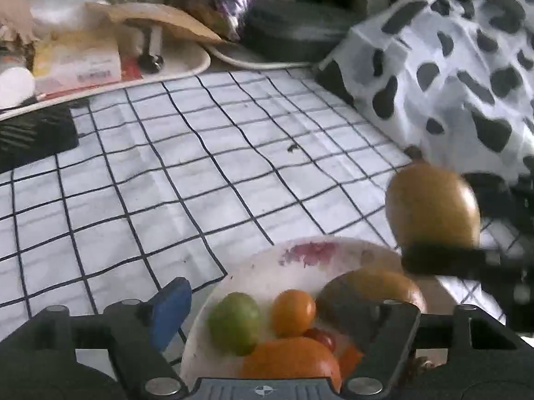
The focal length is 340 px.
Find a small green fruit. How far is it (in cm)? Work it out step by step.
Pixel: (234, 321)
Edge pixels: (207, 324), (260, 324)
Apparent size = 260 - 207 = 53 px
Real size ~ 3.0 cm
Distance from the camera = focal length * real size / apparent size = 340 * 3.0 / 53 = 19.2 cm
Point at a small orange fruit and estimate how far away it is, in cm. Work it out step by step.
Pixel: (292, 311)
Edge pixels: (270, 313), (315, 313)
Apparent size = 315 - 270 = 45 px
Real size ~ 2.8 cm
Distance from the camera = focal length * real size / apparent size = 340 * 2.8 / 45 = 21.2 cm
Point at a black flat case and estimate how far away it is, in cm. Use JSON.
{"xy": [13, 144], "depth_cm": 26.4}
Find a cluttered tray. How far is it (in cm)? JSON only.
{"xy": [182, 69], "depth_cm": 40.6}
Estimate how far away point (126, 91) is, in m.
0.362
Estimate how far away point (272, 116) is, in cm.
38.2
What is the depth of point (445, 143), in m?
0.379
